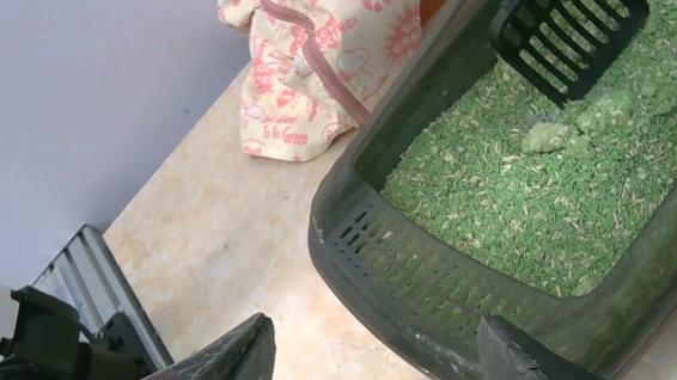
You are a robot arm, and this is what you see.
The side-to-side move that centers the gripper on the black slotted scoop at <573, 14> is 13.9 centimeters right.
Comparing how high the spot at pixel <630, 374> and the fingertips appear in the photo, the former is lower.
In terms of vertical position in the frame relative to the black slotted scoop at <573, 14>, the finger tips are further down.
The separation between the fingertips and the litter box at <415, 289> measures 17.4 centimeters.
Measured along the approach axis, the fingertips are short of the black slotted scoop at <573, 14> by 30.1 centimeters.
